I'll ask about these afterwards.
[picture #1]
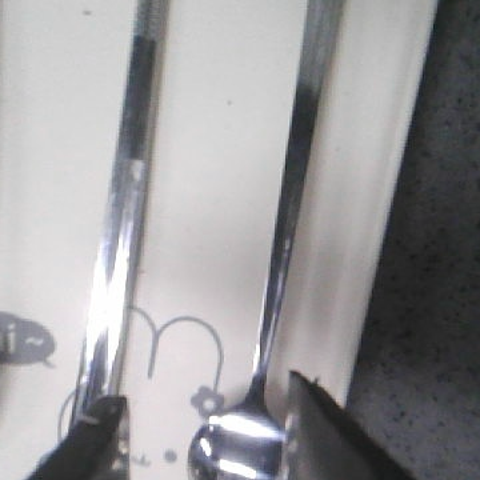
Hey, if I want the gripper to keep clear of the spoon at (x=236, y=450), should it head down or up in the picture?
Up.

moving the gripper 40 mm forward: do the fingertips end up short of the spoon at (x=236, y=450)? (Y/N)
Y.

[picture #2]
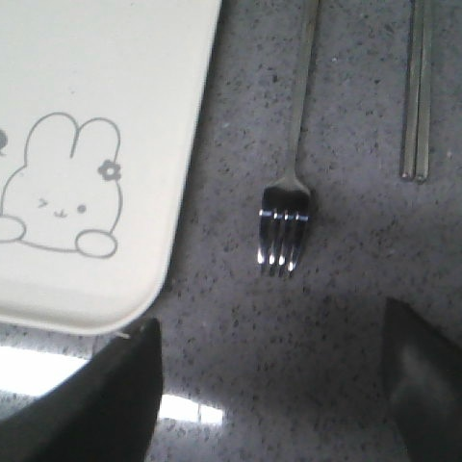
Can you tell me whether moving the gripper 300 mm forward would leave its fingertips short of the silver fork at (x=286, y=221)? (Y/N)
N.

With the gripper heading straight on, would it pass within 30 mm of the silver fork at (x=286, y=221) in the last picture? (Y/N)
Y.

